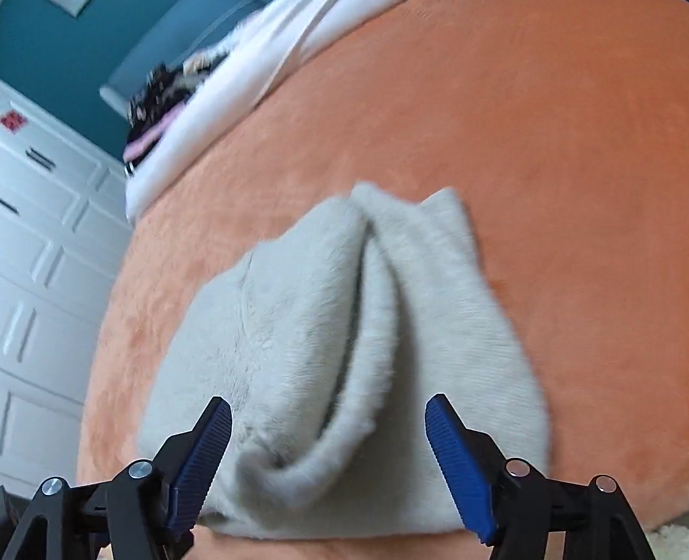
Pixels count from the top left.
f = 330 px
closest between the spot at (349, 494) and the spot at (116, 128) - The spot at (349, 494).
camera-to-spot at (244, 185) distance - 559 millimeters.
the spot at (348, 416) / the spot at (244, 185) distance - 505 millimeters.
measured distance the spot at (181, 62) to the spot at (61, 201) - 1022 millimeters.
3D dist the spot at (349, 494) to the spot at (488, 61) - 502 millimeters.
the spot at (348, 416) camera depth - 148 millimeters.
